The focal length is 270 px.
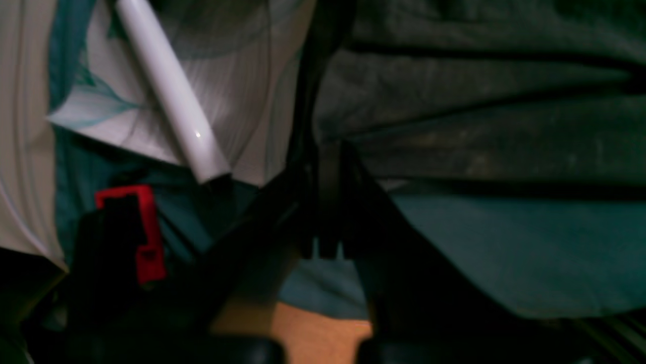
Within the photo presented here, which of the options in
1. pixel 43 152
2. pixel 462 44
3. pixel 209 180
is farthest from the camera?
pixel 43 152

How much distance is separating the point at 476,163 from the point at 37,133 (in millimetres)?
249

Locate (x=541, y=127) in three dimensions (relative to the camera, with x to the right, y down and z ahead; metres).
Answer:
(0.097, -0.026, 0.124)

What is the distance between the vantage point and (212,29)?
14.1 centimetres

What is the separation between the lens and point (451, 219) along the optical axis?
0.136m

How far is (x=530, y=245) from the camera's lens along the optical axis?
0.450ft

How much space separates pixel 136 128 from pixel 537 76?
199 mm

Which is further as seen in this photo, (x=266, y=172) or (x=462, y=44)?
(x=266, y=172)

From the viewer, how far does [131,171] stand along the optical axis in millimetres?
155

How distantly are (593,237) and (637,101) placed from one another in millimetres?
65

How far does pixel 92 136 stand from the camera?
0.141 m

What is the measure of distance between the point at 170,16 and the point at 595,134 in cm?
21.6

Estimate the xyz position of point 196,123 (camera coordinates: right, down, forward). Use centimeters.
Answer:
(-6.7, -3.1, 13.8)

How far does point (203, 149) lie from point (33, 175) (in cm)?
12.4

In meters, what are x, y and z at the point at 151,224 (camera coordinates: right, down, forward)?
(-0.100, 0.022, 0.155)

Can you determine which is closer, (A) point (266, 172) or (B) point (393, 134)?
(B) point (393, 134)

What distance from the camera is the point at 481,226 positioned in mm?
136

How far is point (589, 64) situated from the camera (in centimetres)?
11.8

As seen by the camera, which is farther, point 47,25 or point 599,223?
point 47,25

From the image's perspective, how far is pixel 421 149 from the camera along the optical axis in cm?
12.8

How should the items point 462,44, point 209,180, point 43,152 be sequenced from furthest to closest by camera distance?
1. point 43,152
2. point 209,180
3. point 462,44

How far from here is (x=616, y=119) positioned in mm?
119
